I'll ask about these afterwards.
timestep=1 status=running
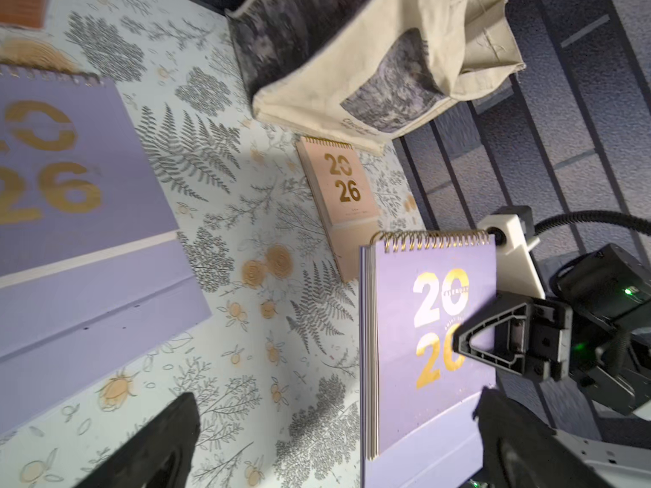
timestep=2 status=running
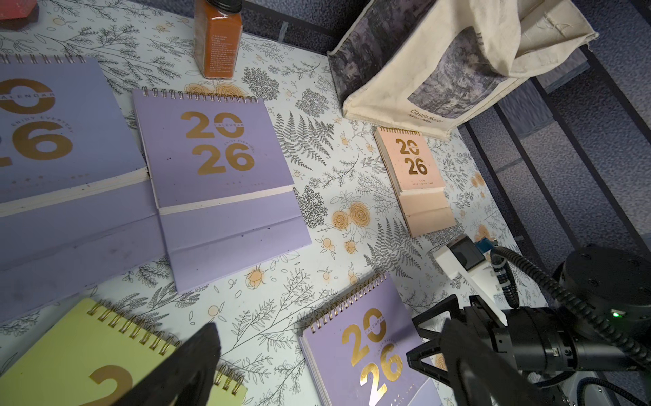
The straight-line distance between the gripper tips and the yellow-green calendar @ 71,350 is 21.0 centimetres.
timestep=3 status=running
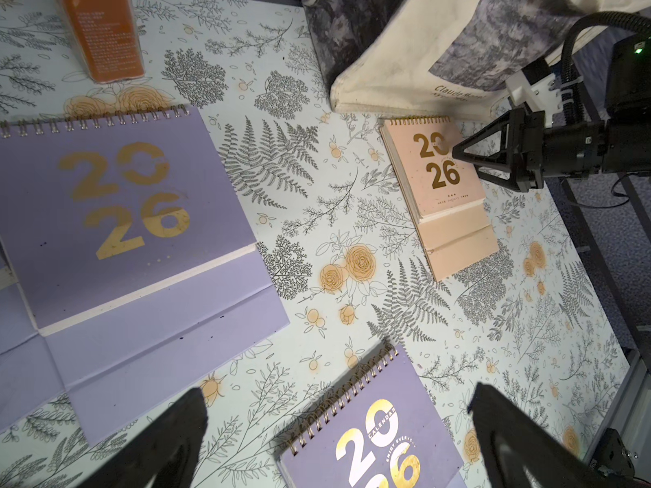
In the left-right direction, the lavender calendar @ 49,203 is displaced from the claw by 20.3 centimetres left.
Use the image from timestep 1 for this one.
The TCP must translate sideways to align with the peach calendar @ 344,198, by 1.4 centimetres right.
